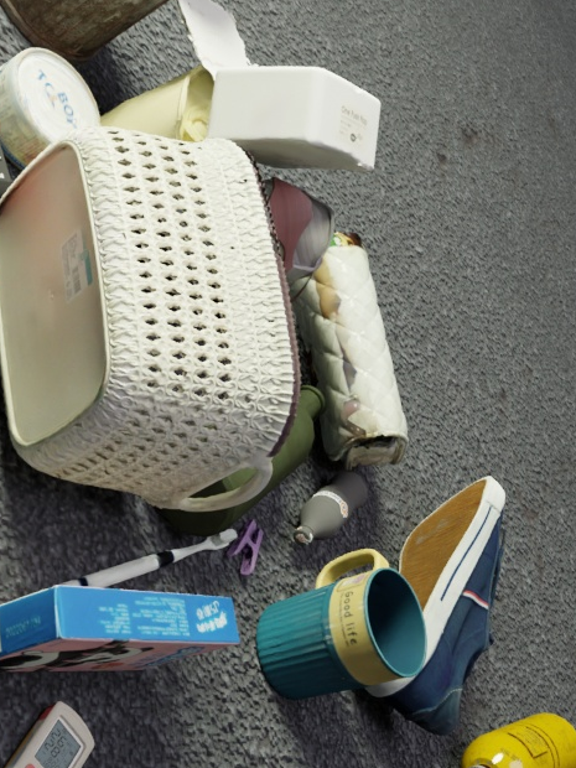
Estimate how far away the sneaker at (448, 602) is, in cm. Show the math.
Opposite edges: (487, 477), (424, 729)
Physical span parallel to the image plane ≈ 23.8 cm
Span in pixels = sqrt((487 - 424)^2 + (729 - 477)^2) = 260 px
Focal length ≈ 1140 px
Depth = focal length * physical span / span in pixels = 1140 * 23.8 / 260 = 104.4 cm
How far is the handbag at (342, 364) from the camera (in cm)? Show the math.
Opposite edges: (334, 232), (385, 464)
Physical span parallel to the image plane ≈ 21.2 cm
Span in pixels = sqrt((385 - 334)^2 + (464 - 232)^2) = 238 px
Depth = focal length * physical span / span in pixels = 1140 * 21.2 / 238 = 101.5 cm
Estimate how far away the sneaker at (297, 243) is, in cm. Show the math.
Opposite edges: (264, 180), (295, 294)
Physical span parallel to the image plane ≈ 9.6 cm
Span in pixels = sqrt((295 - 264)^2 + (294 - 180)^2) = 118 px
Depth = focal length * physical span / span in pixels = 1140 * 9.6 / 118 = 92.7 cm
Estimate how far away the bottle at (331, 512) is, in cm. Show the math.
Opposite edges: (296, 541), (362, 475)
Physical span parallel to the image plane ≈ 8.0 cm
Span in pixels = sqrt((362 - 296)^2 + (541 - 475)^2) = 93 px
Depth = focal length * physical span / span in pixels = 1140 * 8.0 / 93 = 98.1 cm
